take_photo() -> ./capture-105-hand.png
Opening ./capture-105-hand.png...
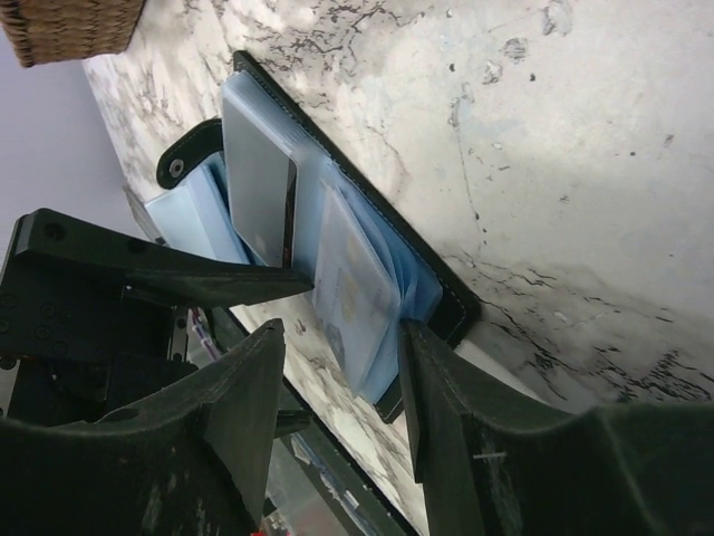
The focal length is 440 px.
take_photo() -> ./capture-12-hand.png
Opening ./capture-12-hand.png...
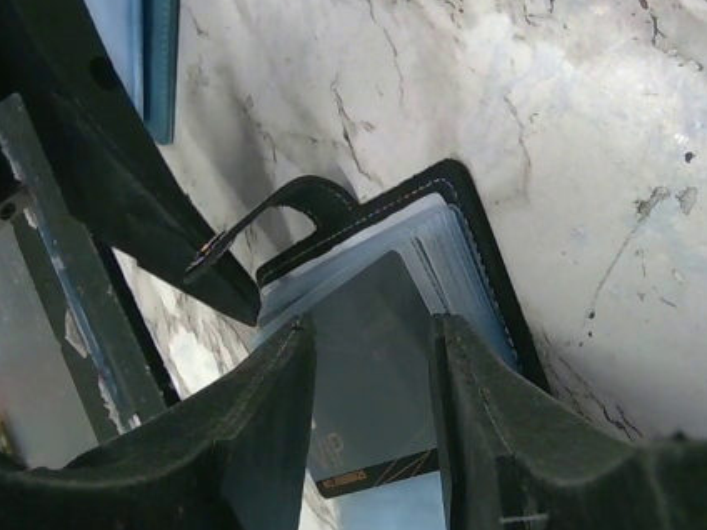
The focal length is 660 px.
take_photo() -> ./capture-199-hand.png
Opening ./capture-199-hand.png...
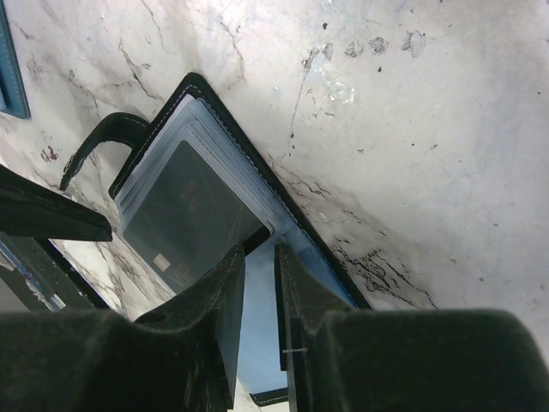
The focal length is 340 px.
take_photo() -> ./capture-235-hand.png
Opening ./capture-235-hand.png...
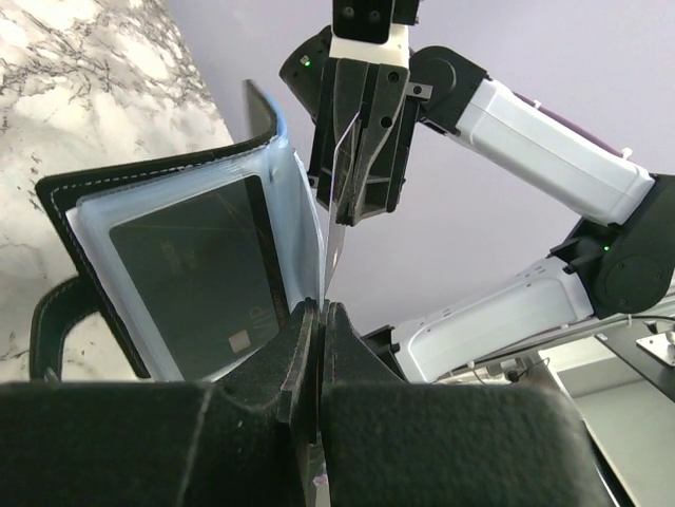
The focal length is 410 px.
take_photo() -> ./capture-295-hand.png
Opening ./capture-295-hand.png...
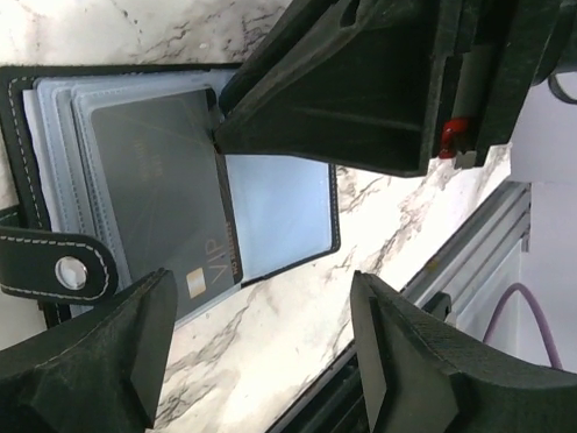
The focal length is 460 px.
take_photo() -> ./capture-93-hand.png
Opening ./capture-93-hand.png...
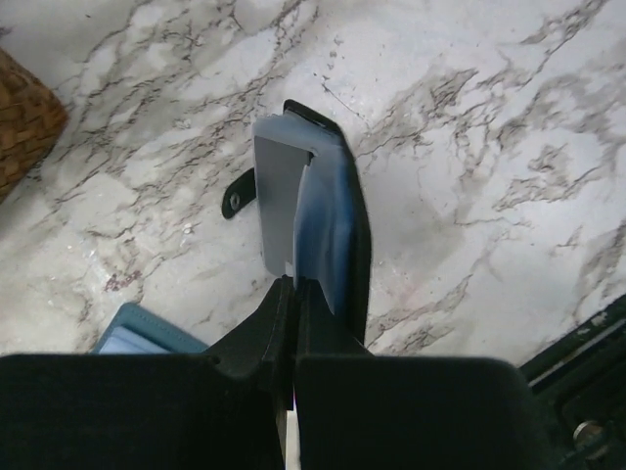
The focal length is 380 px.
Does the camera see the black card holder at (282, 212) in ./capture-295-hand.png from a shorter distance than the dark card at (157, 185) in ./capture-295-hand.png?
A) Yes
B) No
B
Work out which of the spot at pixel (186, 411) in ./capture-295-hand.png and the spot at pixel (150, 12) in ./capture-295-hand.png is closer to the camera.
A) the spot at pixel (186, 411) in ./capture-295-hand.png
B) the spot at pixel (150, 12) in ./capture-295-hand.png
B
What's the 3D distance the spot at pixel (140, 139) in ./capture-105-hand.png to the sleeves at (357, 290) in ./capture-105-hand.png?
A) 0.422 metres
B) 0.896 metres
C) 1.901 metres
A
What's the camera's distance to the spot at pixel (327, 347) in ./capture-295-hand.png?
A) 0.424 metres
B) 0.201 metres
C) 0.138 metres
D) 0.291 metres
D
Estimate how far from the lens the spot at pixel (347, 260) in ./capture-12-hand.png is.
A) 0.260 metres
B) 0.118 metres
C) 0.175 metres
C
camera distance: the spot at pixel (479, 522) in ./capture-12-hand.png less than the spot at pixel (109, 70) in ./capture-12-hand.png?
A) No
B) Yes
B
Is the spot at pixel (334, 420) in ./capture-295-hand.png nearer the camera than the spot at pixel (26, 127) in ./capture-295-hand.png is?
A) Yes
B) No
B
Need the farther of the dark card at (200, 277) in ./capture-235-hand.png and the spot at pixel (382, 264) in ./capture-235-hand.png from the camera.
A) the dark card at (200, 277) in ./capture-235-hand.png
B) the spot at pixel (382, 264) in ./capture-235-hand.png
B
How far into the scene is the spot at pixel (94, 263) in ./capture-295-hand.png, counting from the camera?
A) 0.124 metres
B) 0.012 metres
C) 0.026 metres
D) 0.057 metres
A
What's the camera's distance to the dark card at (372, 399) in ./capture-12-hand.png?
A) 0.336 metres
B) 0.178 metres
B
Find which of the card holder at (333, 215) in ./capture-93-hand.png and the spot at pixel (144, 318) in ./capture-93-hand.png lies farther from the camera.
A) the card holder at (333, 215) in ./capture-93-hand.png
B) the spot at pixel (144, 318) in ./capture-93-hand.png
B
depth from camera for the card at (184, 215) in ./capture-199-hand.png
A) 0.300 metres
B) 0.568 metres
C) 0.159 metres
C
